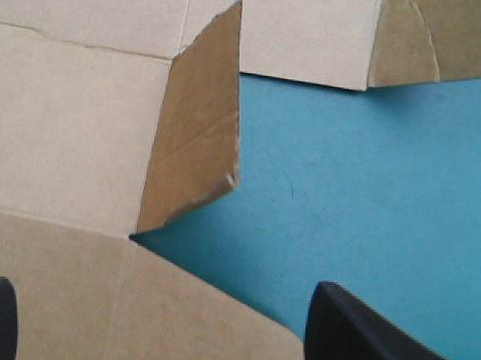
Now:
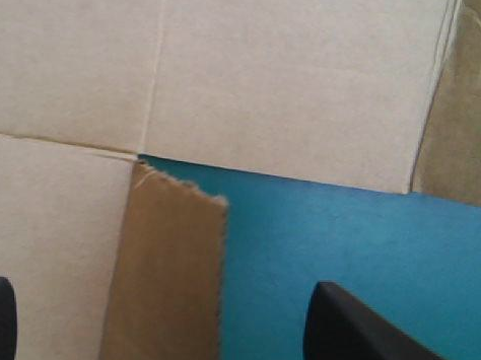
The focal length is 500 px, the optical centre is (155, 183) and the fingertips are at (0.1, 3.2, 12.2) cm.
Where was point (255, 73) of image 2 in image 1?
[256, 5]
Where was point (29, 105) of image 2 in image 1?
[99, 24]
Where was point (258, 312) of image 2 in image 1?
[260, 184]
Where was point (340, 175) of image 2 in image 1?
[317, 76]
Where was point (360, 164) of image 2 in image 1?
[331, 69]
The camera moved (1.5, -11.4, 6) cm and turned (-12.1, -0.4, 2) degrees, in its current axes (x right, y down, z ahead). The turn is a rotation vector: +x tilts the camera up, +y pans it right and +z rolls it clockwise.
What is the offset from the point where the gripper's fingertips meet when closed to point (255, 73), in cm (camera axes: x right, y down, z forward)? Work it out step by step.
In image 1: (256, 5)
Lens distortion: small
With the camera's turn undone = (256, 5) rotated by (12.1, 0.4, -2) degrees = (262, -130)
Parallax in y = -130 - 73 = -203 px
Pixels from centre = -130 - 183 = -313 px
Depth = (focal length * move down - pixels from centre * move ahead) / parallax = (500 * (-11.4) - (-313) * 6) / (-203) = (-5700 - (-1878)) / (-203) = -3822 / (-203) = 18.8 cm
Right of the camera = (x - centre x) * depth / focal length = (255 - 155) * 18.8 / 500 = 3.8 cm
Down from the camera = (y - centre y) * depth / focal length = (73 - 183) * 18.8 / 500 = -4.1 cm
From the fingertips = (right, down, depth) - fingertips = (3.8, -4.1, 18.8) - (0.1, 3.2, 12.2) = (3.7, -7.3, 6.6) cm
Between the fingers? no
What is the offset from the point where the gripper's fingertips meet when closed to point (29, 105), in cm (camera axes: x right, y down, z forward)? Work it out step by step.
In image 1: (99, 24)
Lens distortion: small
With the camera's turn undone = (99, 24) rotated by (12.1, 0.4, -2) degrees = (89, -100)
Parallax in y = -100 - 105 = -205 px
Pixels from centre = -100 - 183 = -283 px
Depth = (focal length * move down - pixels from centre * move ahead) / parallax = (500 * (-11.4) - (-283) * 6) / (-205) = (-5700 - (-1698)) / (-205) = -4002 / (-205) = 19.5 cm
Right of the camera = (x - centre x) * depth / focal length = (29 - 155) * 19.5 / 500 = -4.9 cm
Down from the camera = (y - centre y) * depth / focal length = (105 - 183) * 19.5 / 500 = -3.0 cm
From the fingertips = (right, down, depth) - fingertips = (-4.9, -3.0, 19.5) - (0.1, 3.2, 12.2) = (-5.0, -6.2, 7.3) cm
Between the fingers? no
